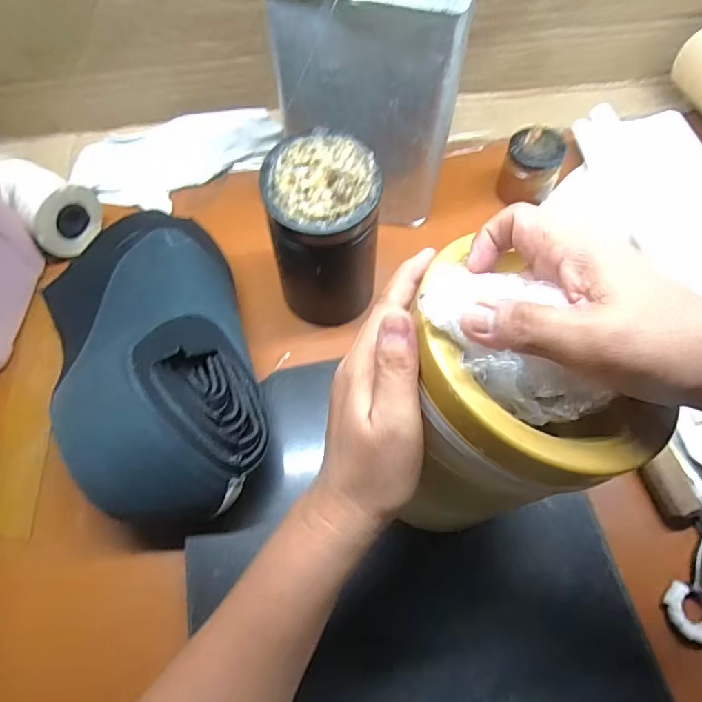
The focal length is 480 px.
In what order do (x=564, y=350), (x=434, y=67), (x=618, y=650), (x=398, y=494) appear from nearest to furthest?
1. (x=564, y=350)
2. (x=398, y=494)
3. (x=618, y=650)
4. (x=434, y=67)

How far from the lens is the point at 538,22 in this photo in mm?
529

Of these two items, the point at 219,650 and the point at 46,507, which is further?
the point at 46,507

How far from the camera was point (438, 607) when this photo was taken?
353 millimetres

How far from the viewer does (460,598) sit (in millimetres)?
355

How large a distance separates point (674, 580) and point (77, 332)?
21.23 inches

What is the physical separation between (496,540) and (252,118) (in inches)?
20.01

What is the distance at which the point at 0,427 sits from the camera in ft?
1.41

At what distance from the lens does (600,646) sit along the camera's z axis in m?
0.33

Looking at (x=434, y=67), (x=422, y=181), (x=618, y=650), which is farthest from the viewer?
(x=422, y=181)

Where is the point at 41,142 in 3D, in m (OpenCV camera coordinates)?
(-0.355, -0.239, 0.556)

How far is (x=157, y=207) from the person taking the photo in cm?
54.4

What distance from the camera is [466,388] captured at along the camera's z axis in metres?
0.22

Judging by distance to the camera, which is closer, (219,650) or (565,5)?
(219,650)

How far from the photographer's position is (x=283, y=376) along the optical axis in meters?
0.44

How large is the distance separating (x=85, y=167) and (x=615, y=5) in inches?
23.71

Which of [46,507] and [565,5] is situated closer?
[46,507]

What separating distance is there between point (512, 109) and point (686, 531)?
1.657 feet

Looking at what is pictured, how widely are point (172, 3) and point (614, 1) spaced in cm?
45.1

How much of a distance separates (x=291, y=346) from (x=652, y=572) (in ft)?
1.18

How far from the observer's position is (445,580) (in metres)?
0.36

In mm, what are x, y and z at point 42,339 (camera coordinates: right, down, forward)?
(-299, -11, 470)

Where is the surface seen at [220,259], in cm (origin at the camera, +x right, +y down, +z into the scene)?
(-12.4, -8.6, 45.9)
